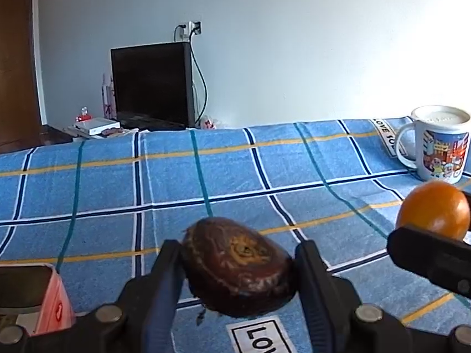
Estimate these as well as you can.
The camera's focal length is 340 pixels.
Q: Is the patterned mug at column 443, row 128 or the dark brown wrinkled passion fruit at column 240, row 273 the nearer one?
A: The nearer one is the dark brown wrinkled passion fruit.
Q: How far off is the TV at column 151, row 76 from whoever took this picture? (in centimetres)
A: Around 180.7 centimetres.
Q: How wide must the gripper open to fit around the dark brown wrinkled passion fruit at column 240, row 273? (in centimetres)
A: Roughly 3.9 centimetres.
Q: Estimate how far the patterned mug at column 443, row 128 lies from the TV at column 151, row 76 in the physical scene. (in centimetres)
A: 166.7 centimetres or so.
